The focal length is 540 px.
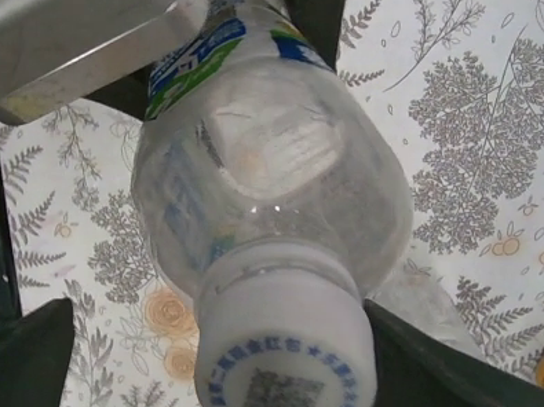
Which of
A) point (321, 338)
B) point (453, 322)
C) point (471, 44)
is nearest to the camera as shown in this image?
point (321, 338)

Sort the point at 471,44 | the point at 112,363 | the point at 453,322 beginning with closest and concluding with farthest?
the point at 471,44 → the point at 453,322 → the point at 112,363

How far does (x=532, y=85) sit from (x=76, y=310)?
0.318 metres

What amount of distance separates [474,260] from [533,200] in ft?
0.164

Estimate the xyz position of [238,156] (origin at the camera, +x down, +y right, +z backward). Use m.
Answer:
(-0.010, -0.007, -0.111)

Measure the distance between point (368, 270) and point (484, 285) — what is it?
0.269m

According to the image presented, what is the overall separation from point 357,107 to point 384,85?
0.680ft

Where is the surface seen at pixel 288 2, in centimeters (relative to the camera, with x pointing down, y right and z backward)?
(-5.9, 0.4, -16.4)

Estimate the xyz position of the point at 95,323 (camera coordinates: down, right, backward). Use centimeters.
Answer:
(8.5, -12.4, -36.6)

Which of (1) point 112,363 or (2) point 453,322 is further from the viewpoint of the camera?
(1) point 112,363

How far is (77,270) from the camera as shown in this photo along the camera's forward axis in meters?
0.354

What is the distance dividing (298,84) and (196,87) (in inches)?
0.95

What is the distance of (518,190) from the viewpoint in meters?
0.343

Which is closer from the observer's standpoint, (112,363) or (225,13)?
(225,13)

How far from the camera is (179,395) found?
385 millimetres

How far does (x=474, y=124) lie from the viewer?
33.1 centimetres

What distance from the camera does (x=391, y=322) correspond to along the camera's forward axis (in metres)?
0.123

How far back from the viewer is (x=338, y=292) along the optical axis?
3.56 inches

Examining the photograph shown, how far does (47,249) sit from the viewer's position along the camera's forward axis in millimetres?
349

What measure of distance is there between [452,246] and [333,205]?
0.263 meters

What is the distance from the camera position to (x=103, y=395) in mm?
385

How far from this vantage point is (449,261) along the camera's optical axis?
35.7 centimetres

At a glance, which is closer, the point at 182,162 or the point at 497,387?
the point at 497,387
